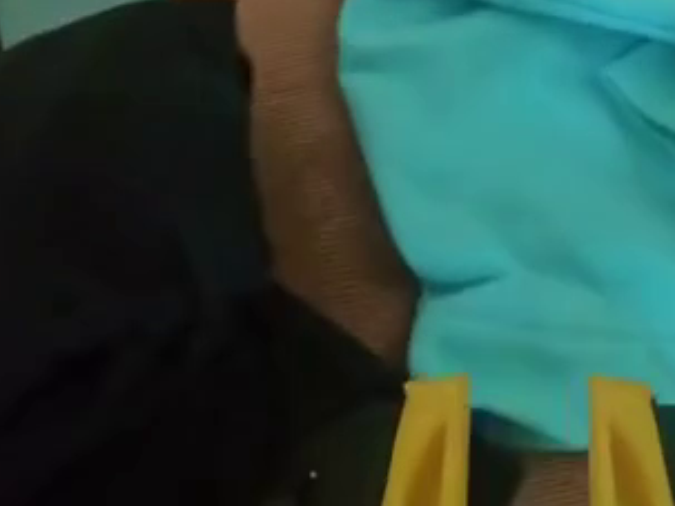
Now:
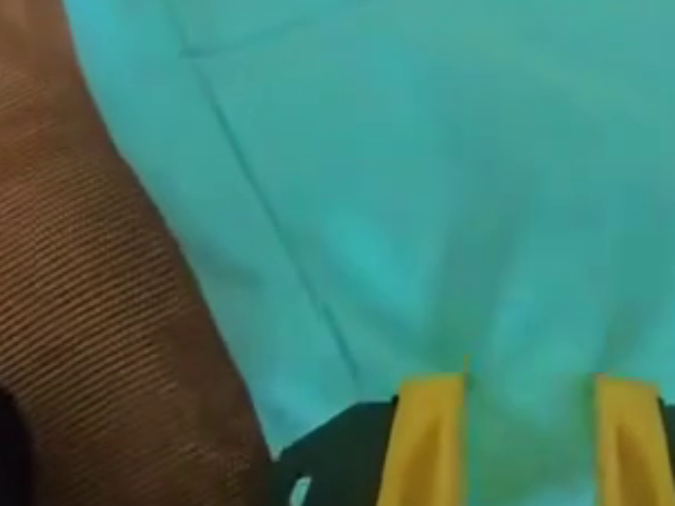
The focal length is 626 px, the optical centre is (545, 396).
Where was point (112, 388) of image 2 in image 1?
[312, 122]
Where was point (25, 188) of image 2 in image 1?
out of view
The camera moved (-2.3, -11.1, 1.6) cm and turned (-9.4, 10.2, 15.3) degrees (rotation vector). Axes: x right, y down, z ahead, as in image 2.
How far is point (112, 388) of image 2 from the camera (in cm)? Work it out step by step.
Same point in image 1: (312, 122)
Lens distortion: too large to triangulate
Depth ~ 17.7 cm
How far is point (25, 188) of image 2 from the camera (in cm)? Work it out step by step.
Same point in image 1: out of view, so can't triangulate
Depth ~ 17.0 cm
